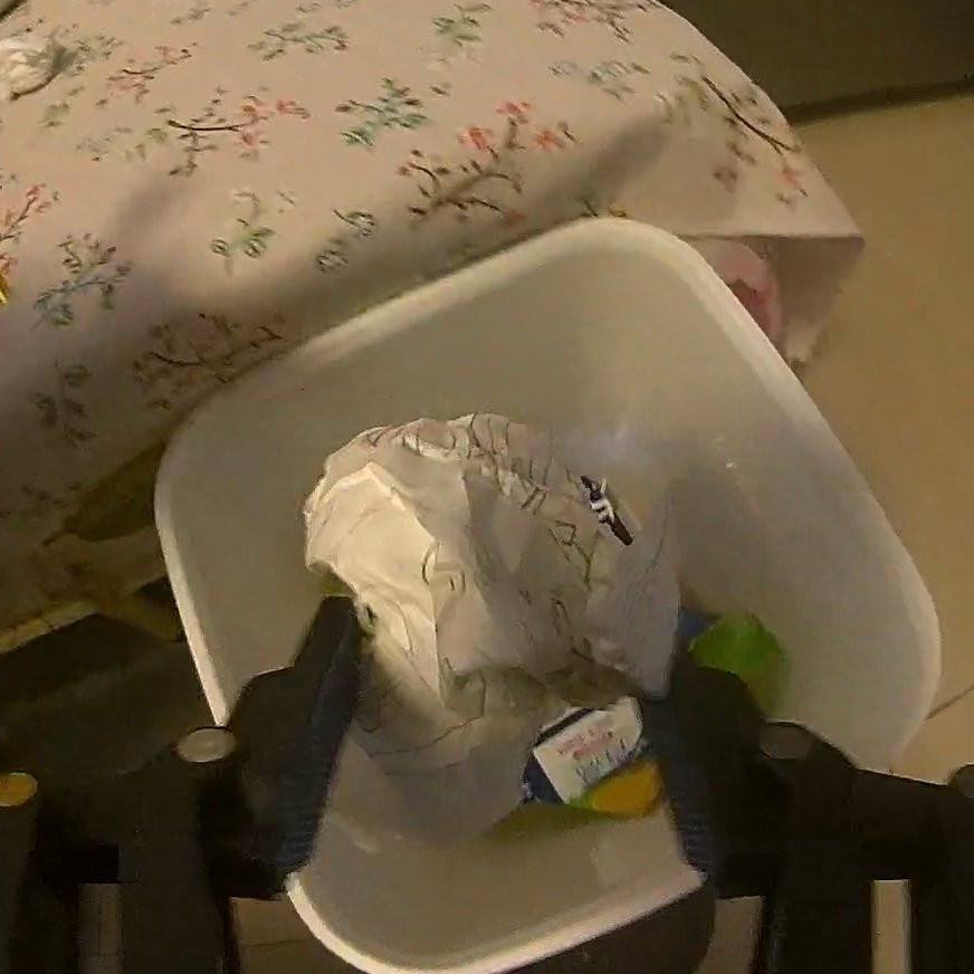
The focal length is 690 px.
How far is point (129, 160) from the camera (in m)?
0.24
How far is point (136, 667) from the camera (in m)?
0.47
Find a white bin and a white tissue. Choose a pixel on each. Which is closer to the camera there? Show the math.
White bin: pixel (605, 325), depth: about 29.3 cm
White tissue: pixel (506, 608), depth: about 9.9 cm
Comparison: 9.9 < 29.3
Closer to the camera: white tissue
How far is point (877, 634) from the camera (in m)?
0.20
